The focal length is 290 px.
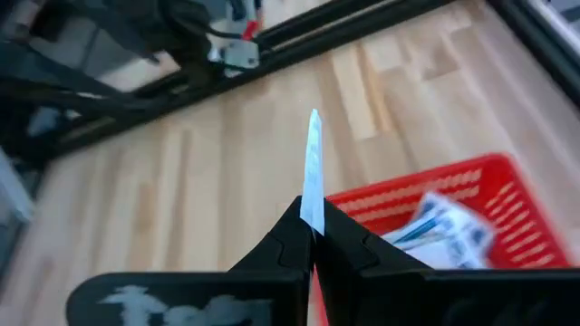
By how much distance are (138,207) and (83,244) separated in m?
0.097

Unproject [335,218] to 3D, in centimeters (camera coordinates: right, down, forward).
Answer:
(1.4, 1.6, 8.4)

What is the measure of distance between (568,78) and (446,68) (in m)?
0.100

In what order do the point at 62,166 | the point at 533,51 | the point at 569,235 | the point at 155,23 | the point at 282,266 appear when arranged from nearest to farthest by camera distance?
the point at 282,266 < the point at 569,235 < the point at 533,51 < the point at 155,23 < the point at 62,166

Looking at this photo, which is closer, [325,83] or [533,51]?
[533,51]

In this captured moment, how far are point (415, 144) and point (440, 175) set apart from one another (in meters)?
0.080

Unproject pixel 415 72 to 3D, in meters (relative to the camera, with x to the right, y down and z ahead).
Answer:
(0.143, -0.099, 0.328)

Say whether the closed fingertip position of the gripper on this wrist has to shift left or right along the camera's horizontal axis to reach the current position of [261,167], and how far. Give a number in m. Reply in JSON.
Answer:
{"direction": "left", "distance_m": 0.041}

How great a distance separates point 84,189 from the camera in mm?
464

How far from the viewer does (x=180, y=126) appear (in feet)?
1.456

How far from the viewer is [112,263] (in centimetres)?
37.1

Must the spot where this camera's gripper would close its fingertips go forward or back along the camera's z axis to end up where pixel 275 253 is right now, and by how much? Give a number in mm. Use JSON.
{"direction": "back", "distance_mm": 45}

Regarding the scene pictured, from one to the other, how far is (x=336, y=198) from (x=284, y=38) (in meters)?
0.280

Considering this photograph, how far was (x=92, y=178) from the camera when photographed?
0.469 metres

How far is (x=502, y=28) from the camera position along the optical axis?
312 millimetres

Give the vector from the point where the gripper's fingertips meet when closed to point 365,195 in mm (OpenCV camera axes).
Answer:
(51, 8, 124)

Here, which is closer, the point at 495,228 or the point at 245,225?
the point at 495,228

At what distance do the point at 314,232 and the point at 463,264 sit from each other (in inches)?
6.94

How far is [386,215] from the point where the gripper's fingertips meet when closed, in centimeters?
16.8

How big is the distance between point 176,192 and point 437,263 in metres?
0.310

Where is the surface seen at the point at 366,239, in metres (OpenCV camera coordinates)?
(0.019, 0.019, 0.071)

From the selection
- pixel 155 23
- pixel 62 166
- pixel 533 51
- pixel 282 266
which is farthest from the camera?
pixel 62 166

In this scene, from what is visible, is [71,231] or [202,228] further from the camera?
[71,231]

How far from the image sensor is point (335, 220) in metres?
0.083

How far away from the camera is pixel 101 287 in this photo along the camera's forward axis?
0.114ft

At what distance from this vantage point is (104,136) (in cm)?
50.2

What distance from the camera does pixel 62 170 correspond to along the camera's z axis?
0.513 m
